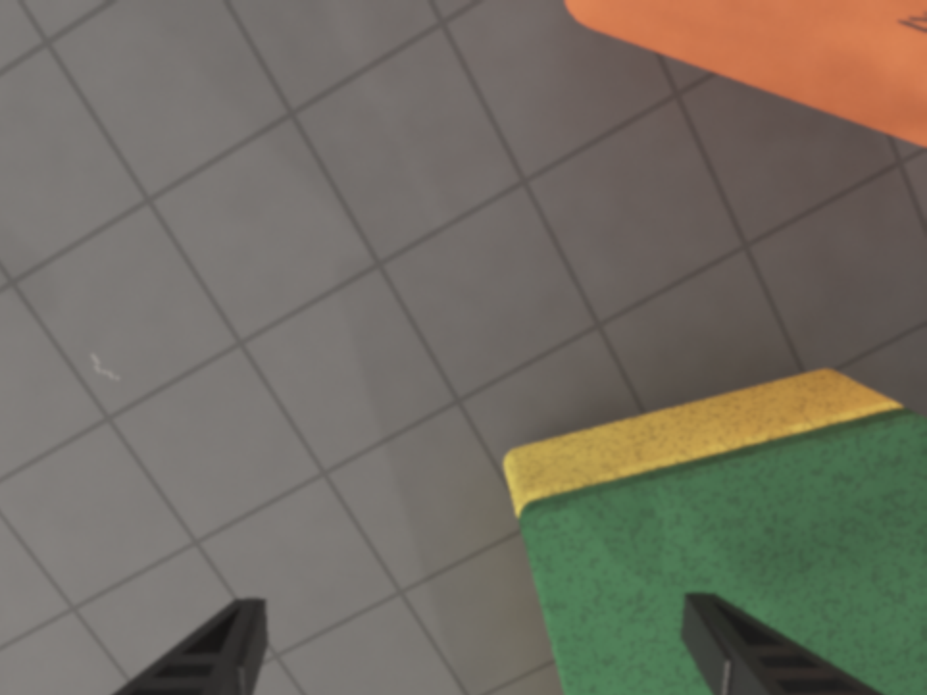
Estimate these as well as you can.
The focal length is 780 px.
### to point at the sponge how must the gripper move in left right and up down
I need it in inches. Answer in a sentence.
It needs 1.8 inches to the right and 0.5 inches up.

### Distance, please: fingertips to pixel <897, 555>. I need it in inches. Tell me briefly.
Approximately 2.9 inches.

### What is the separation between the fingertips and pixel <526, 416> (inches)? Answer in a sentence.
That's about 1.8 inches.

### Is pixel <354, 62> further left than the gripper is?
yes

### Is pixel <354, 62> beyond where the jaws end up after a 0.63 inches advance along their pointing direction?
yes

